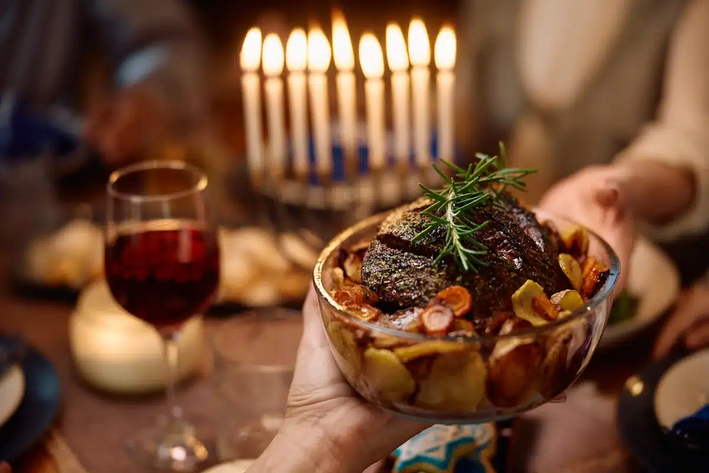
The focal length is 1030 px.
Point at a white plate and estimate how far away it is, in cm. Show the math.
Position in the image: (648, 289)
Endpoints: (617, 343), (663, 252)
Span in the image = sqrt((663 - 617)**2 + (343 - 252)**2) = 102 px
True span ~ 11.2 cm
Distance = focal length * true span / span in the image = 1030 * 11.2 / 102 = 113.1 cm
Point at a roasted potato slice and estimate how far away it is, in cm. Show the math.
Position in the image: (428, 349)
Endpoints: (394, 353), (468, 344)
Span in the image = sqrt((468 - 394)**2 + (353 - 344)**2) = 75 px
True span ~ 4.9 cm
Distance = focal length * true span / span in the image = 1030 * 4.9 / 75 = 67.3 cm
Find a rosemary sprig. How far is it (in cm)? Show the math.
Position in the image: (464, 202)
Endpoints: (435, 263), (503, 144)
Span in the image = sqrt((503 - 435)**2 + (263 - 144)**2) = 137 px
True span ~ 10.5 cm
Distance = focal length * true span / span in the image = 1030 * 10.5 / 137 = 78.9 cm
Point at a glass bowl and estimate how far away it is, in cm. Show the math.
Position in the image: (461, 359)
Endpoints: (331, 347), (592, 353)
Span in the image = sqrt((592 - 331)**2 + (353 - 347)**2) = 261 px
True span ~ 18.1 cm
Distance = focal length * true span / span in the image = 1030 * 18.1 / 261 = 71.4 cm
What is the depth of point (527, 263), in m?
0.766
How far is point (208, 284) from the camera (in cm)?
99.9
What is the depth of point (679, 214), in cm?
126.0
